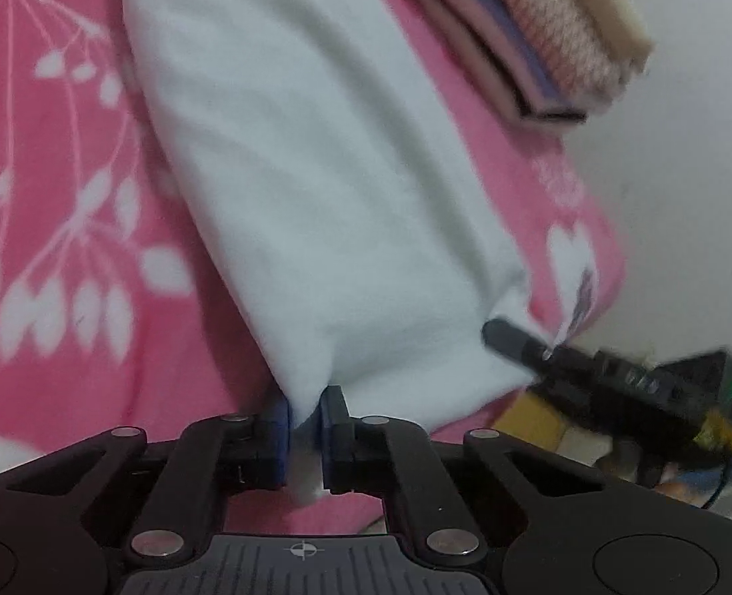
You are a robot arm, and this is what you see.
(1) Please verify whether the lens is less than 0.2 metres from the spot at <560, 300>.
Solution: No
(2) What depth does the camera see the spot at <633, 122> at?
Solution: 1.191 metres
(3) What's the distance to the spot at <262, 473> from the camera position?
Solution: 0.094 metres
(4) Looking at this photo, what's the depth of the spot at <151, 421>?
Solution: 0.133 metres
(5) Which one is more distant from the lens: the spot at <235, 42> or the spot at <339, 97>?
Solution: The spot at <339, 97>
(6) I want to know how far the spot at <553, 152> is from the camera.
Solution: 0.619 metres
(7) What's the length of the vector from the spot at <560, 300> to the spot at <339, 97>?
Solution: 0.299 metres
